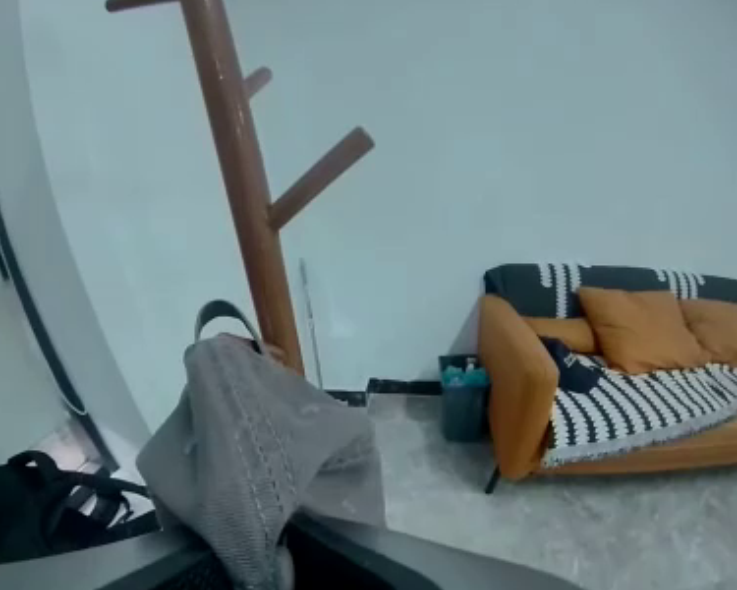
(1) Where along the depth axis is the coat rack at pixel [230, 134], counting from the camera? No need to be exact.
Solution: Roughly 0.19 m
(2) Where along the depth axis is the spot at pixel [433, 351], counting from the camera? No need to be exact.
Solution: Roughly 1.39 m
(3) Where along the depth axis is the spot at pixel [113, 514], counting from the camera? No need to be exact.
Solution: Roughly 0.46 m
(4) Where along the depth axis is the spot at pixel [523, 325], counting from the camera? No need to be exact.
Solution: Roughly 0.94 m
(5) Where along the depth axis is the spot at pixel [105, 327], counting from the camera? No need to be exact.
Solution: Roughly 0.39 m
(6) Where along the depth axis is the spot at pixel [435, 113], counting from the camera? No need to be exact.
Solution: Roughly 1.11 m
